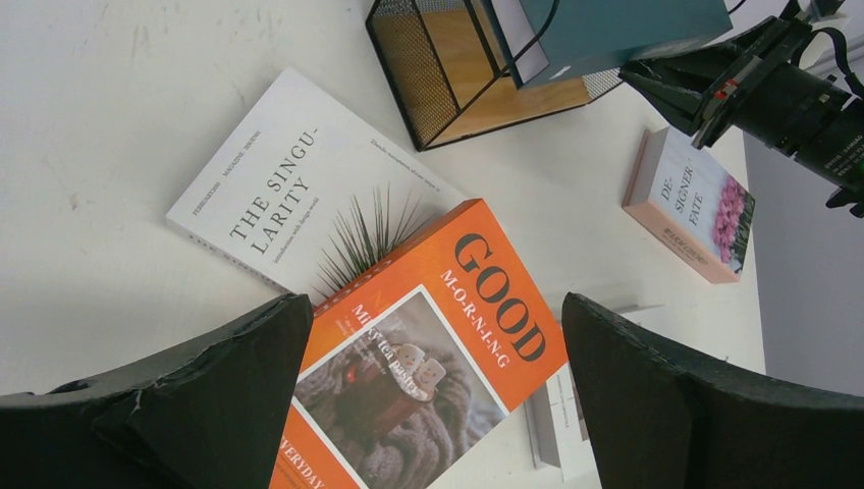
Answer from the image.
1. Seen from the wrist camera, should the robot steer its gripper right or left to approach the teal book located at (x=604, y=33)?
right
2. Is the teal book located at (x=604, y=33) closest to the right or left edge of the photo?
right
